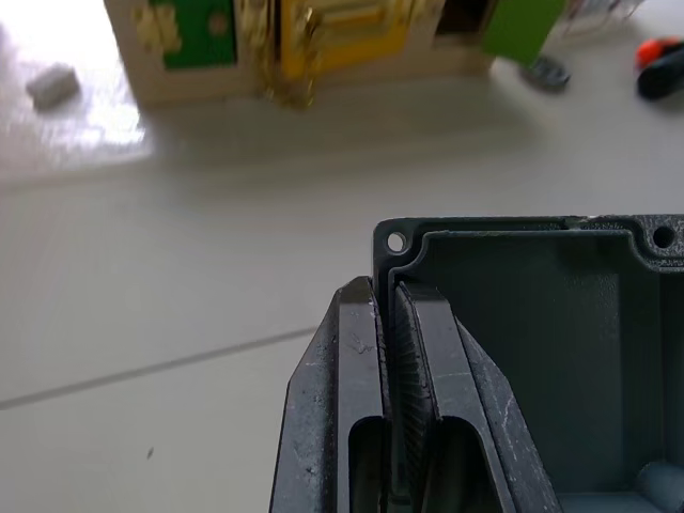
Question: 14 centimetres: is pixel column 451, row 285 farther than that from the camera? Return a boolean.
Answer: False

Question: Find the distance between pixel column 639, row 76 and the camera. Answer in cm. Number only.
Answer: 37.6

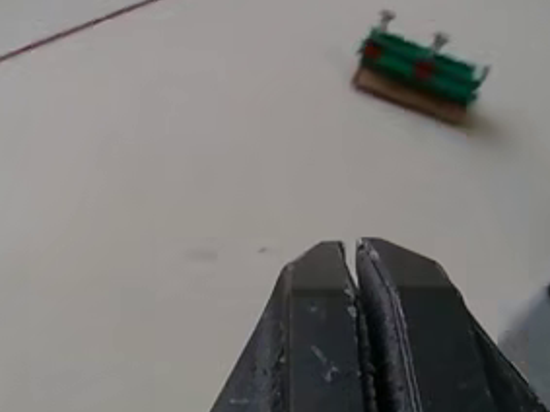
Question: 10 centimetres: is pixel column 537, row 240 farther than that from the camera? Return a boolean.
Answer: True

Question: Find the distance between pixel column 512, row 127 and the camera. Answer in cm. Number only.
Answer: 30.6

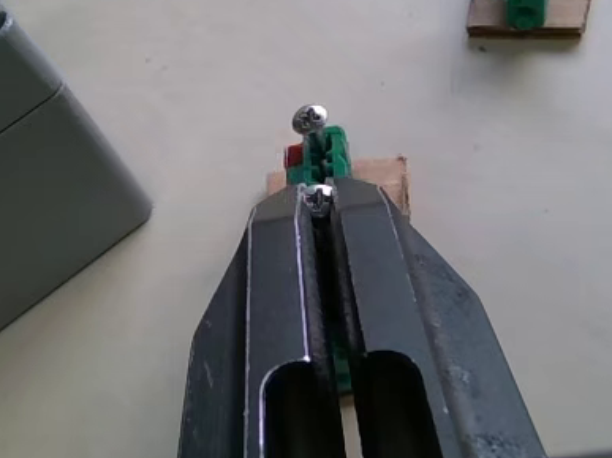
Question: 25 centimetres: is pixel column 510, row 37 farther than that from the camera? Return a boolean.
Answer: False

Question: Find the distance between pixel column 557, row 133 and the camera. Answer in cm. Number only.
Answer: 13.5

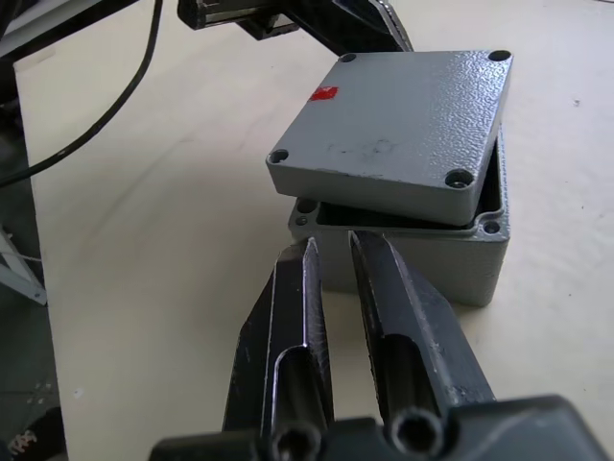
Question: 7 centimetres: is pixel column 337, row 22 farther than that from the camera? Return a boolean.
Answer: True

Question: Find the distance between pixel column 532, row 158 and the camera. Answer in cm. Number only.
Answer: 17.8

